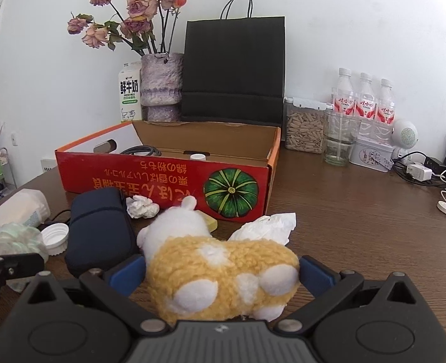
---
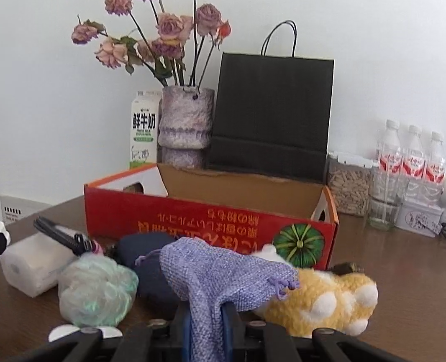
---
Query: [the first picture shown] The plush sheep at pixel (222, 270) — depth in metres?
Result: approx. 0.111 metres
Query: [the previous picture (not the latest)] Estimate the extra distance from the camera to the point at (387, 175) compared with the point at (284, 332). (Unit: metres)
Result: approx. 0.367 metres
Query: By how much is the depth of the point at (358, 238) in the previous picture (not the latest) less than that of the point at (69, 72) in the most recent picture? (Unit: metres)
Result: 0.665 metres
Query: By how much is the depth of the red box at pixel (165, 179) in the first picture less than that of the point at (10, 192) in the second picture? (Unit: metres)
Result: 0.815 metres
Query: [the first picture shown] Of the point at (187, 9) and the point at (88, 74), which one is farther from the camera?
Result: the point at (88, 74)
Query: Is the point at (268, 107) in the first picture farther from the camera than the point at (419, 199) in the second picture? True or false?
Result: false
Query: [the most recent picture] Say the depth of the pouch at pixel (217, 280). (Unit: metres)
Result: approx. 0.143 metres
